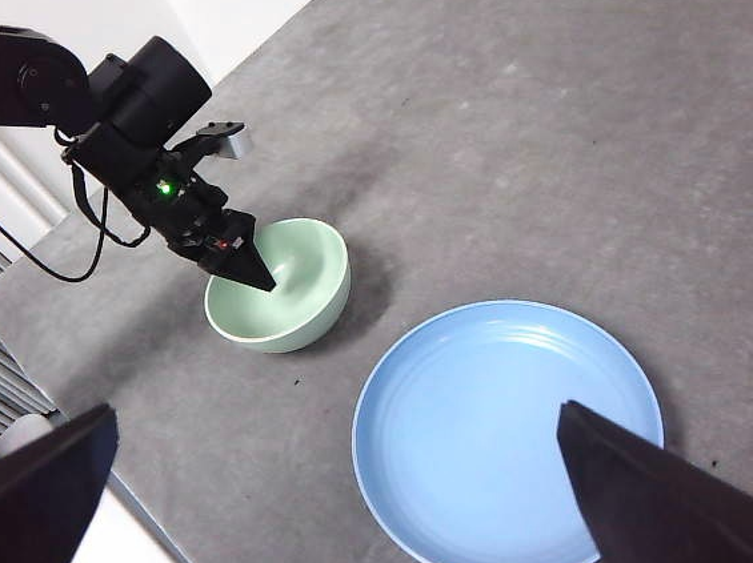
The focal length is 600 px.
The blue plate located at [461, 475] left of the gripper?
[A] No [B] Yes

[A] No

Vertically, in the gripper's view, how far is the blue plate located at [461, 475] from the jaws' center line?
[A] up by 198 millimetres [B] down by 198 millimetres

[B] down by 198 millimetres

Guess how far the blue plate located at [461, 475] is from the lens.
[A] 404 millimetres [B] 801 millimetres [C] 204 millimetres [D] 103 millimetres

[A] 404 millimetres

